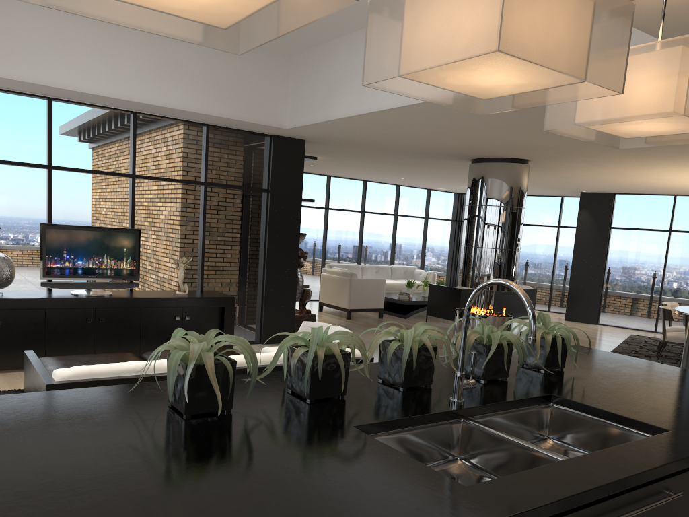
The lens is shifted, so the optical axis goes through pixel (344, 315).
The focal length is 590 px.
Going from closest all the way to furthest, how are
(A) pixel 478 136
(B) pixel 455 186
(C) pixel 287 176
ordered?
(A) pixel 478 136 → (C) pixel 287 176 → (B) pixel 455 186

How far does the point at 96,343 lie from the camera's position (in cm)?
616

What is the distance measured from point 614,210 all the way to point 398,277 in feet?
15.7

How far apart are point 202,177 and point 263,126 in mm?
964

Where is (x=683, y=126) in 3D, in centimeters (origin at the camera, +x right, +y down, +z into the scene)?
(128, -71, 224)

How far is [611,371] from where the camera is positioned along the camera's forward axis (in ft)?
8.50

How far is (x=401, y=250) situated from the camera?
14411 mm

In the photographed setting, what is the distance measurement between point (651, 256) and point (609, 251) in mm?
800

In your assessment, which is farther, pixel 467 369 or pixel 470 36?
pixel 467 369

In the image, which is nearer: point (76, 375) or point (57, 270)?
point (76, 375)

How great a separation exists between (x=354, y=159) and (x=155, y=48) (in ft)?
13.5

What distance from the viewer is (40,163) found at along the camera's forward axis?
6226 mm

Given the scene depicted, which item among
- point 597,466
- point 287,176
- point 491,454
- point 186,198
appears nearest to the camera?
point 597,466

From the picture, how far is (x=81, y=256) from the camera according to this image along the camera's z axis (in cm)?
615

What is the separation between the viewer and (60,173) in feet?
20.8

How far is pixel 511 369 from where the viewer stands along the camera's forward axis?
97.8 inches

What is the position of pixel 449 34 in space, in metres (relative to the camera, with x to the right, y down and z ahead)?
(0.27, -0.73, 1.54)

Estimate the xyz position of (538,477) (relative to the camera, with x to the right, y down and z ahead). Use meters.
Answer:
(0.44, 0.37, 1.36)

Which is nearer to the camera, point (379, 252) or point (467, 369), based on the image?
point (467, 369)

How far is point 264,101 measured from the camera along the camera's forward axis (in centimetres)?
686

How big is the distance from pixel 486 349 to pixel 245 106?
5424 millimetres

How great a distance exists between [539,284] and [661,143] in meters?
12.3

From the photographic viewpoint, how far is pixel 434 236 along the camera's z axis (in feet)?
49.1
